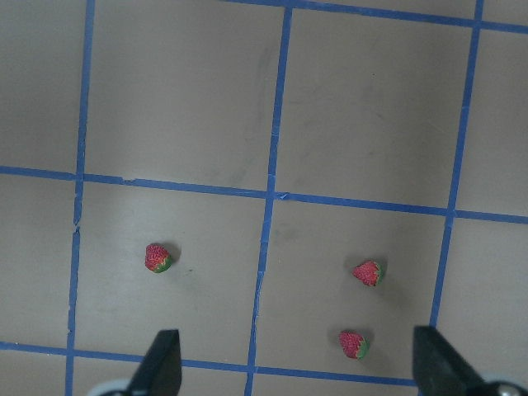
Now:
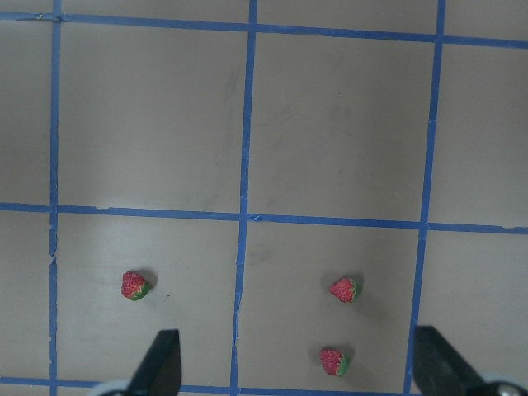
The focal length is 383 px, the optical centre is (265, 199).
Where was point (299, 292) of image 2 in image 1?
[321, 273]
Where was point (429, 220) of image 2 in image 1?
[456, 207]
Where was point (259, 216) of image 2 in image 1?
[286, 195]
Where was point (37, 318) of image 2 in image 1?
[57, 287]
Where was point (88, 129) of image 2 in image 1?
[119, 98]
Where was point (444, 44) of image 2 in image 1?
[481, 30]
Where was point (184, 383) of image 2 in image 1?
[201, 360]
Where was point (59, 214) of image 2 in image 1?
[85, 183]
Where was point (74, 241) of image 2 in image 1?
[99, 211]
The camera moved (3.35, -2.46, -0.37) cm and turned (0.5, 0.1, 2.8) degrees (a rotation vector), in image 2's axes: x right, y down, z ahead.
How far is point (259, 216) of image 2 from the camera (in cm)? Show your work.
Same point in image 1: (286, 195)
Lens distortion: small
Corrected for the turn = (286, 195) rotated by (-0.5, -0.1, -2.8) degrees = (285, 197)
Parallax in x = 285 - 259 = 26 px
Pixels from centre = 285 - 265 = 20 px
Depth = (focal length * move right - pixels from centre * move ahead) / parallax = (383 * 3.35 - 20 * (-0.37)) / 26 = (1283.05 - (-7.4)) / 26 = 1290.45 / 26 = 49.6 cm
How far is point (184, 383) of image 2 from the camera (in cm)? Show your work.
Same point in image 1: (201, 360)
Lens distortion: small
Corrected for the turn = (201, 360) rotated by (-0.5, -0.1, -2.8) degrees = (208, 367)
Parallax in x = 208 - 184 = 24 px
Pixels from centre = 208 - 265 = -57 px
Depth = (focal length * move right - pixels from centre * move ahead) / parallax = (383 * 3.35 - (-57) * (-0.37)) / 24 = (1283.05 - 21.09) / 24 = 1261.96 / 24 = 52.6 cm
